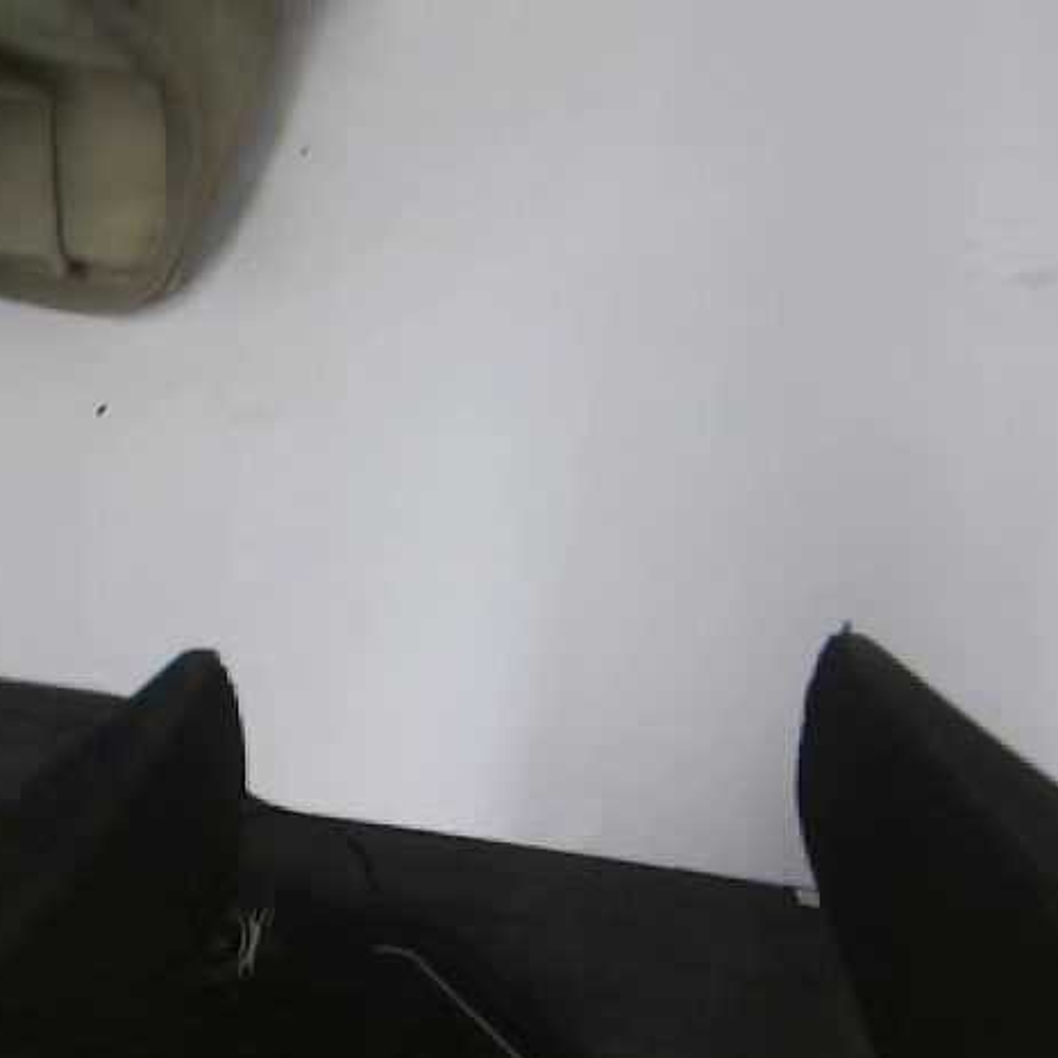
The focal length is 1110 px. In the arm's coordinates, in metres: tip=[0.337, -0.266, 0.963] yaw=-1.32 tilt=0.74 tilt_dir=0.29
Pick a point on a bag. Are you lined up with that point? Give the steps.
Bag: at (32, 160)
Going straight down, the gripper lands at: (537, 804)
Offset right in the picture ≈ -0.114 m
Offset up in the picture ≈ 0.145 m
Picture right, in the arm's axes = (cos(yaw), sin(yaw)) = (cos(-1.32), sin(-1.32)) = (0.248, -0.969)
Picture up, in the arm's axes = (-sin(yaw), cos(yaw)) = (0.969, 0.248)
Move = offset right × picture right + offset up × picture up = -0.114 × (0.248, -0.969) + 0.145 × (0.969, 0.248) = (0.112, 0.146) m
Goal = tip + move = (0.337, -0.266) + (0.112, 0.146) = (0.449, -0.120) m
Distance to move = √(0.112² + 0.146²) = 0.184 m
Lined up (within 0.02 m)? 0.184 ≥ 0.02, so no
